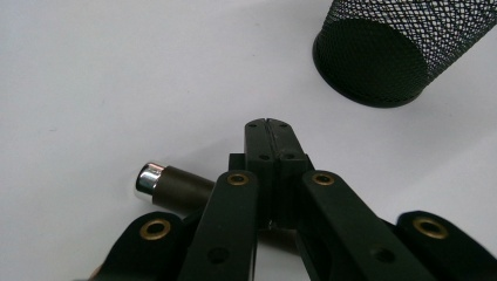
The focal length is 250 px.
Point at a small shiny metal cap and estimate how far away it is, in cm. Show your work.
Pixel: (149, 176)
Edge pixels: (141, 199), (154, 163)
Apparent span = √((154 - 141)² + (199 - 163)²) = 38 px
Physical span ≈ 1.7 cm
Distance from the camera = focal length · physical span / apparent span = 250 · 1.7 / 38 = 11.2 cm
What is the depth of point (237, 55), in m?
0.175
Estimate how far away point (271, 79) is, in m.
0.168
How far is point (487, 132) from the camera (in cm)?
16.4
